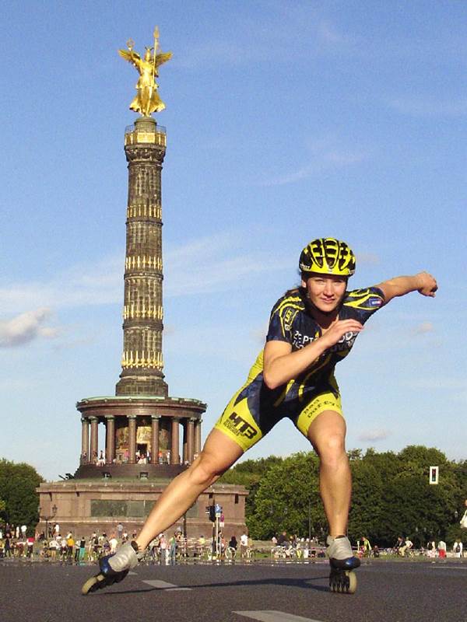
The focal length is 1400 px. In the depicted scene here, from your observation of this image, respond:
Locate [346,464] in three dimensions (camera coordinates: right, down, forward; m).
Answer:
(0.79, 1.08, 9.77)

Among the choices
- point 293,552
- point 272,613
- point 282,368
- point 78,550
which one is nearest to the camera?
point 272,613

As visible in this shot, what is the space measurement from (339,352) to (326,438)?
1.98 ft

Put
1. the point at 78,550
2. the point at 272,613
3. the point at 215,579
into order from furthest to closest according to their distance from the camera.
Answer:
the point at 78,550 > the point at 215,579 > the point at 272,613

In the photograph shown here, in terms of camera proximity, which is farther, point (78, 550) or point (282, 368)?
point (78, 550)

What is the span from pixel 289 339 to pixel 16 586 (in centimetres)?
460

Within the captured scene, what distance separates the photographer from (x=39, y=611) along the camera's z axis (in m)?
8.29

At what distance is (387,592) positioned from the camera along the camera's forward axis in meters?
10.5

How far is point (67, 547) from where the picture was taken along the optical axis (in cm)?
5738

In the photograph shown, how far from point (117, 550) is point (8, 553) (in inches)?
2409

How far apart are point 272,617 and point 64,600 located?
243cm

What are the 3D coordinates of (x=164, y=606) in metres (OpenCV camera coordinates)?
(-0.43, 1.83, 8.67)

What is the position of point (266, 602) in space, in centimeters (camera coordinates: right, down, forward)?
(21, 187, 891)

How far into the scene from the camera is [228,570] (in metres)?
24.2

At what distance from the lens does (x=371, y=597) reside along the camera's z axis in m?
9.57

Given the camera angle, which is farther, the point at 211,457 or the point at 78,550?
the point at 78,550

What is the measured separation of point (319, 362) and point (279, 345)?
41 centimetres

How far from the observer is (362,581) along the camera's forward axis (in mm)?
13227

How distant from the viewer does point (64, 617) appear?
25.1 ft

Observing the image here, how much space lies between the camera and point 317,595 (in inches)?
380

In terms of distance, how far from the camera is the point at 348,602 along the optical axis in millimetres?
8812

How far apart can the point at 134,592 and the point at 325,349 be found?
280 cm

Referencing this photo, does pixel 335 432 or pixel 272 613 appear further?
pixel 335 432
